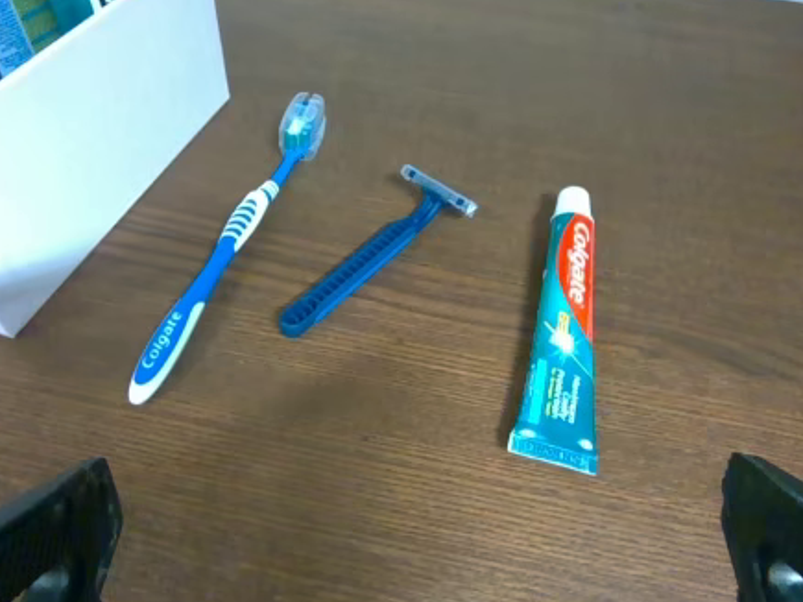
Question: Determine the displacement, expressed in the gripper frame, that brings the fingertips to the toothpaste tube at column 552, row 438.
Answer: Right by 5.6 cm, down by 8.2 cm, forward by 11.1 cm.

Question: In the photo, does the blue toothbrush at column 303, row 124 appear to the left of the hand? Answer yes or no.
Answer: Yes.

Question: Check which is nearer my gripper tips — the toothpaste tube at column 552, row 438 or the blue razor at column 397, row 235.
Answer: The toothpaste tube.

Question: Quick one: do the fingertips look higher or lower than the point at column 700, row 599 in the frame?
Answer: Higher.

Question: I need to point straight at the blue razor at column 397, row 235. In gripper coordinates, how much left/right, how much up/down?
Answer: Left by 0.6 cm, down by 3.6 cm.

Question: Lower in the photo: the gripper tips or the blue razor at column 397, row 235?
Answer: The gripper tips.

